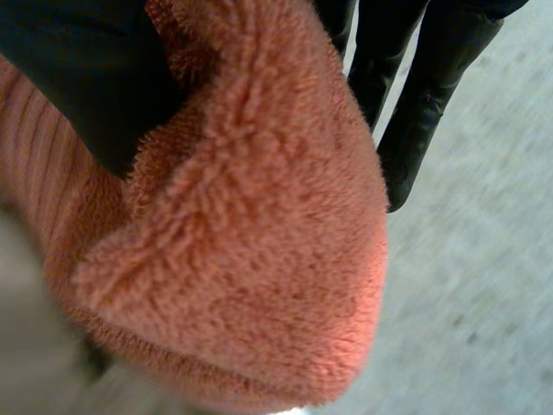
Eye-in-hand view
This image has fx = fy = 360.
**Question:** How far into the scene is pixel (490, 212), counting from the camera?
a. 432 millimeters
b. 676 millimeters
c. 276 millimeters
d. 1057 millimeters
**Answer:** a.

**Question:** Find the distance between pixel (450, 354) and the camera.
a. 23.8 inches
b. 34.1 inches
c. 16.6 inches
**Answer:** c.

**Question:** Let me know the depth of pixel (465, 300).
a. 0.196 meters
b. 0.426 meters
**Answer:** b.

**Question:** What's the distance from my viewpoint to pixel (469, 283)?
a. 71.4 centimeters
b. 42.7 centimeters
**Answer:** b.

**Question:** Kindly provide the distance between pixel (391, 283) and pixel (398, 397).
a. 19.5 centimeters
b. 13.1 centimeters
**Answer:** b.

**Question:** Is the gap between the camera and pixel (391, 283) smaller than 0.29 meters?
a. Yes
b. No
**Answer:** b.

